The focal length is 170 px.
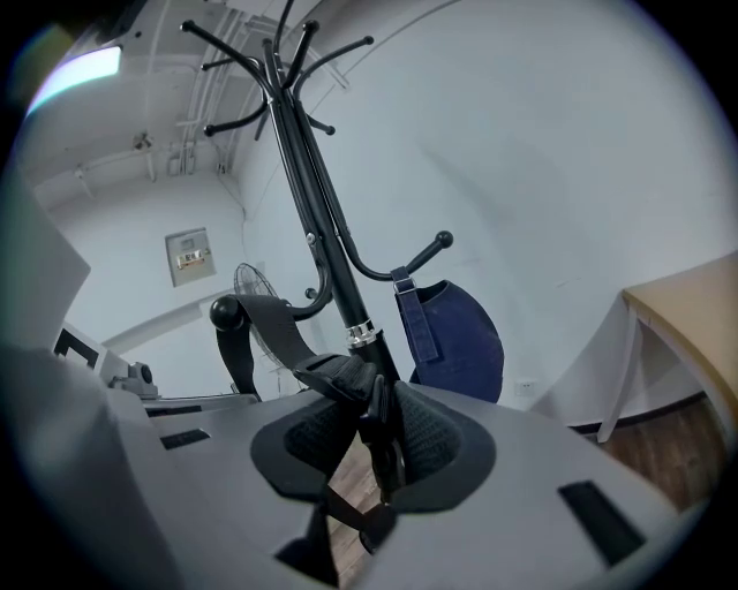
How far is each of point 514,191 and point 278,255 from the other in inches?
67.10

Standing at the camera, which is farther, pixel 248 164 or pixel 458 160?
pixel 248 164

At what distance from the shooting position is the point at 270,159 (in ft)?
3.920

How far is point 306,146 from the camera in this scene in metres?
0.182

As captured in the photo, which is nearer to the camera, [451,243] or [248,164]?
[451,243]

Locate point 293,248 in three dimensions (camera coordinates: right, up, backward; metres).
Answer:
(-0.622, 0.379, -1.300)

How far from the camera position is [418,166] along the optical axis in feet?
1.982

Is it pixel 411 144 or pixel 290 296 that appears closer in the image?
pixel 411 144

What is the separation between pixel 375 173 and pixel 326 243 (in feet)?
2.439

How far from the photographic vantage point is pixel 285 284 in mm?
1554

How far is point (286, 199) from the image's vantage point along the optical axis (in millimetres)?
1190

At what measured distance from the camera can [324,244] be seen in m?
0.184

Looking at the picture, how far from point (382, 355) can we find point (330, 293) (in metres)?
0.095

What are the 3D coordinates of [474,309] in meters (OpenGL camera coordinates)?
(0.115, -0.015, -0.178)

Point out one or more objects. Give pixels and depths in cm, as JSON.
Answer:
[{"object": "dark blue bag", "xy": [460, 335], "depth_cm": 16.7}]

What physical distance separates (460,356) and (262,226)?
1.990 m

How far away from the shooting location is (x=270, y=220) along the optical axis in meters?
1.418

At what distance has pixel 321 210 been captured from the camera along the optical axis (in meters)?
0.186
